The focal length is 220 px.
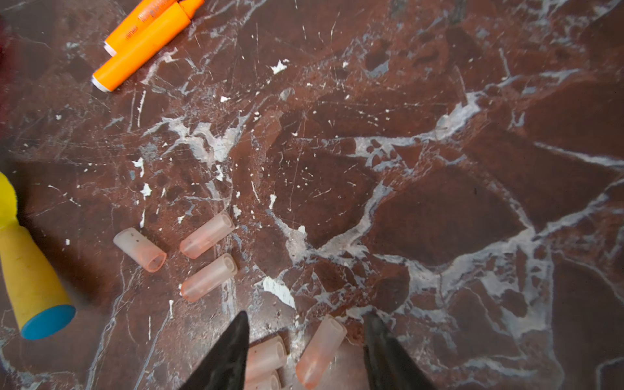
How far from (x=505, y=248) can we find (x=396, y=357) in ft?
0.368

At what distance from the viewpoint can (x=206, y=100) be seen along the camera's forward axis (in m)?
0.182

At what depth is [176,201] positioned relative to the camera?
0.174 metres

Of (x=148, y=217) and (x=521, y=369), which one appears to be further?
(x=148, y=217)

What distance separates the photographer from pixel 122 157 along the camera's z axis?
0.190 meters

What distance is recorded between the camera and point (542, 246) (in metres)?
0.127

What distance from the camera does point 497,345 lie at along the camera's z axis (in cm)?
12.4

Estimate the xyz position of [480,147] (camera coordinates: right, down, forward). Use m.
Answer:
(0.113, -0.030, 0.140)

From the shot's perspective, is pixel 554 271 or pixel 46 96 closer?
pixel 554 271

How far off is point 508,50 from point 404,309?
0.172 meters

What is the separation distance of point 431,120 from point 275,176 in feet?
0.372

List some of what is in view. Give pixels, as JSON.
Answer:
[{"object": "yellow toy shovel", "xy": [27, 263]}]

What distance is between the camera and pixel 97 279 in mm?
177

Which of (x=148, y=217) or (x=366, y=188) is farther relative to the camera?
(x=148, y=217)

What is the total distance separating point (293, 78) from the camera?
0.171 meters

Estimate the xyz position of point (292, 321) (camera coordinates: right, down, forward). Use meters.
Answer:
(-0.008, 0.077, 0.146)

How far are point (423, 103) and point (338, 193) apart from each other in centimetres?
8.2

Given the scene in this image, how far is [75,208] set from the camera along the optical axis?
19.1 centimetres
